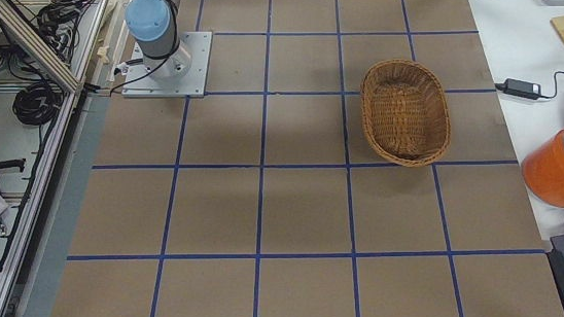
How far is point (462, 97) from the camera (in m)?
1.165
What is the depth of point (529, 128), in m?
1.201
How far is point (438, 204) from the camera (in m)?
1.006
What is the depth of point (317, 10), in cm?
135.4
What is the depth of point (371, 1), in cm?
137.7
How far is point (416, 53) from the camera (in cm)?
125.8
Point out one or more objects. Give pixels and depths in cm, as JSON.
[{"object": "coiled black cables", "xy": [35, 104], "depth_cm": 199.2}, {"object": "black laptop charger", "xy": [529, 90], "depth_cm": 124.8}]
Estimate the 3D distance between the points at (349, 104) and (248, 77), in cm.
33.1
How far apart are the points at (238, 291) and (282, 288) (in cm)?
10.6
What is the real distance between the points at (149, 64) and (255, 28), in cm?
37.1
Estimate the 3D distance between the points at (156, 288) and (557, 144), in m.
1.058
